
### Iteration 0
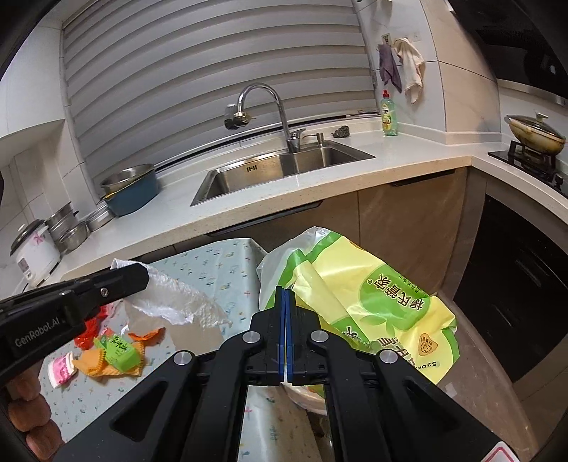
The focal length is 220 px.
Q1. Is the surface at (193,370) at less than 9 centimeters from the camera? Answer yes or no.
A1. Yes

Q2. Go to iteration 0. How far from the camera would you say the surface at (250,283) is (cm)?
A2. 37.9 centimeters

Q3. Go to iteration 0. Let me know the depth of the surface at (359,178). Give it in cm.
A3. 51.8 centimeters


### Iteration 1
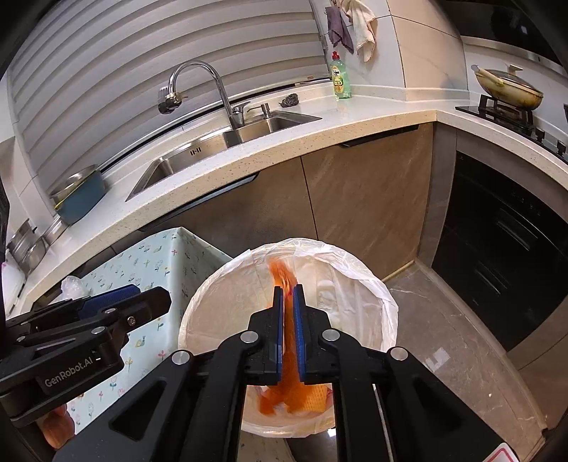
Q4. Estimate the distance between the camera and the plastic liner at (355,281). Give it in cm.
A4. 26.3 centimeters

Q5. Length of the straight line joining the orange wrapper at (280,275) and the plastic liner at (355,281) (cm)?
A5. 16.1 centimeters

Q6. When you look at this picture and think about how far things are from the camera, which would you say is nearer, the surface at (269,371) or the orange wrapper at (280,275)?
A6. The surface at (269,371)

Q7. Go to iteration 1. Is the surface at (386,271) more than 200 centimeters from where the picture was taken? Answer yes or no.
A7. No

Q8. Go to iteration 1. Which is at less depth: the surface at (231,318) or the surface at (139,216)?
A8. The surface at (231,318)


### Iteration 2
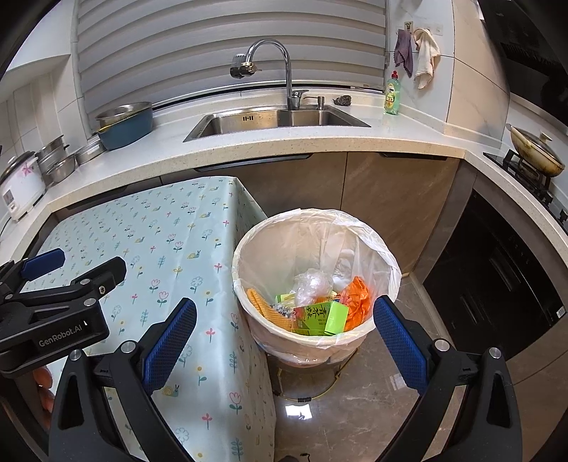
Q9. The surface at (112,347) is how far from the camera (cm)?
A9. 19.4 centimeters

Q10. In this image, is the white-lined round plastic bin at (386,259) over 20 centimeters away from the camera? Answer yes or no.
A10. Yes

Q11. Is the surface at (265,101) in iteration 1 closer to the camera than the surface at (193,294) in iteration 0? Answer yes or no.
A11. No

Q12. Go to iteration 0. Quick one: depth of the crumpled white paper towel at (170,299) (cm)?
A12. 13.9 centimeters

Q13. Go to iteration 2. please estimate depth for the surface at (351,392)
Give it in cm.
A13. 72.9 centimeters

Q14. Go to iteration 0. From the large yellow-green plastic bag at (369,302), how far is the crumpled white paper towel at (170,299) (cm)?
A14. 13.5 centimeters

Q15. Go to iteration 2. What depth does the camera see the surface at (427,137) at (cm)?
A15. 58.0 centimeters

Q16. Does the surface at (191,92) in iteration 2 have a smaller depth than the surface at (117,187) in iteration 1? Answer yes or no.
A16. No

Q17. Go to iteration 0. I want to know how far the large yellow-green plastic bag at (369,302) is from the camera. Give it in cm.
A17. 12.7 centimeters

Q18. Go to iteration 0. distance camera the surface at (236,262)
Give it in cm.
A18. 43.3 centimeters

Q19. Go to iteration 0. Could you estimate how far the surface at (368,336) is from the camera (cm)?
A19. 11.2 centimeters

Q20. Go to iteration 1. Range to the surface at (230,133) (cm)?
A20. 79.7 centimeters

